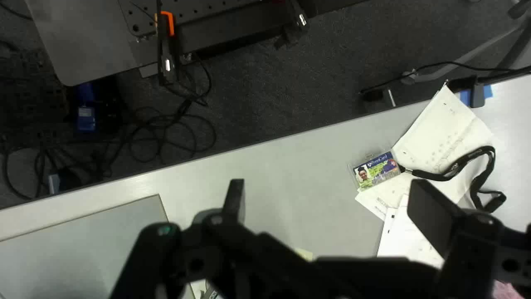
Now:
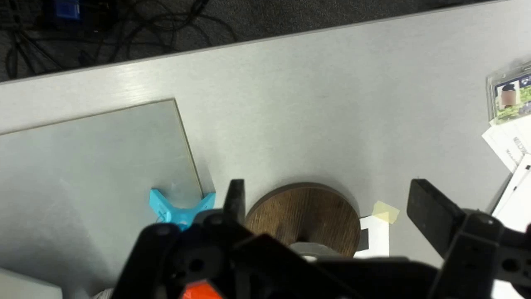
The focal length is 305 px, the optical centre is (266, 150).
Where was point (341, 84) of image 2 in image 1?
[257, 177]
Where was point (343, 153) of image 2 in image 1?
[267, 218]
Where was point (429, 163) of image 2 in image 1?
[325, 219]
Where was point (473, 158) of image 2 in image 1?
[354, 214]
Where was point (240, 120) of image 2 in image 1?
[199, 203]
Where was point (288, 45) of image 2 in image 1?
[222, 159]
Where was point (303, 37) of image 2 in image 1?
[230, 154]
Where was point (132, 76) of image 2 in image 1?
[134, 185]
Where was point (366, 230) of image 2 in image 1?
hidden
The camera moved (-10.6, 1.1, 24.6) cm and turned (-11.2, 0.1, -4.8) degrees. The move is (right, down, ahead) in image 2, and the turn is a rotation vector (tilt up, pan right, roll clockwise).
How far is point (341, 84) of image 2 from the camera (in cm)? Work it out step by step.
Same point in image 1: (257, 177)
Lens distortion: small
Corrected for the turn = (257, 177) rotated by (11.2, -0.1, 4.8) degrees = (257, 116)
Parallax in x = 257 - 341 = -84 px
Pixels from centre = 257 - 266 = -9 px
Depth = (focal length × move right - pixels from centre × move ahead) / parallax = (305 × (-10.6) - (-9) × 24.6) / (-84) = (-3233 - (-221.4)) / (-84) = -3011.6 / (-84) = 35.9 cm
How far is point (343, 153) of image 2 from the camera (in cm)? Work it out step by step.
Same point in image 1: (267, 218)
Lens distortion: small
Corrected for the turn = (267, 218) rotated by (11.2, -0.1, 4.8) degrees = (263, 157)
Parallax in x = 263 - 343 = -80 px
Pixels from centre = 263 - 266 = -3 px
Depth = (focal length × move right - pixels from centre × move ahead) / parallax = (305 × (-10.6) - (-3) × 24.6) / (-80) = (-3233 - (-73.8)) / (-80) = -3159.2 / (-80) = 39.5 cm
